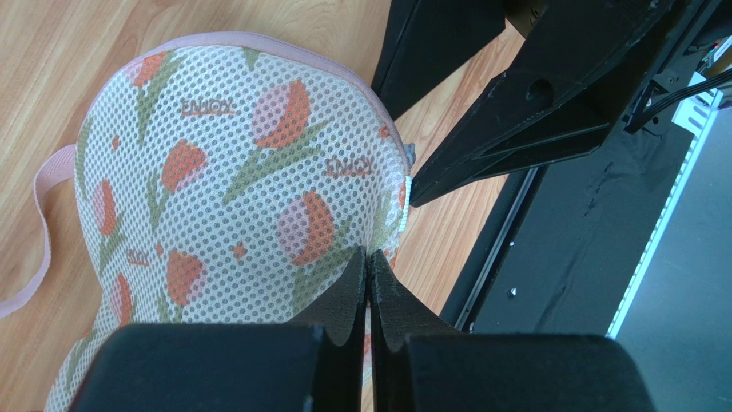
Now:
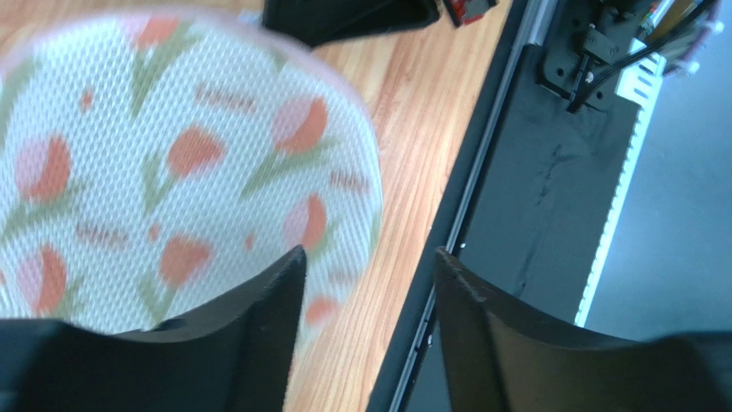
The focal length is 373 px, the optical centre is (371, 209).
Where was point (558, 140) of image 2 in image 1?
[610, 158]
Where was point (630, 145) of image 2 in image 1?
[680, 171]
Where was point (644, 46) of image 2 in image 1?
[703, 79]
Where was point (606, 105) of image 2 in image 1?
[661, 130]
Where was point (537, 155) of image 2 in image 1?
[590, 169]
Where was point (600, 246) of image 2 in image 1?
[640, 263]
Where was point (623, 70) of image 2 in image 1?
[682, 99]
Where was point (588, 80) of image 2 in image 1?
[647, 105]
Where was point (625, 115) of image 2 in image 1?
[678, 142]
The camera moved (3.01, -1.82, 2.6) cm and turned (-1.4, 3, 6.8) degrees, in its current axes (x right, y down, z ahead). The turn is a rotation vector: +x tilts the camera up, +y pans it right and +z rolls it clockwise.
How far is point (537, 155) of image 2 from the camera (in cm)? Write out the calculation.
Same point in image 1: (590, 169)
Lens distortion: small
With the camera's turn undone = (590, 169) rotated by (1.4, -3, -6.8) degrees = (559, 137)
Parallax in x = 559 - 537 = 22 px
Pixels from centre = 559 - 371 = 188 px
Depth = (focal length × move right - pixels from centre × move ahead) / parallax = (373 × 3.01 - 188 × 2.6) / 22 = (1122.73 - 488.8) / 22 = 633.93 / 22 = 28.8 cm
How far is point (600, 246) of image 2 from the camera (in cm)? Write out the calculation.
Same point in image 1: (640, 263)
Lens distortion: small
With the camera's turn undone = (640, 263) rotated by (1.4, -3, -6.8) degrees = (615, 222)
Parallax in y = 222 - 246 = -24 px
Pixels from centre = 222 - 209 = 13 px
Depth = (focal length × move down - pixels from centre × move ahead) / parallax = (373 × (-1.82) - 13 × 2.6) / (-24) = (-678.86 - 33.8) / (-24) = -712.66 / (-24) = 29.7 cm
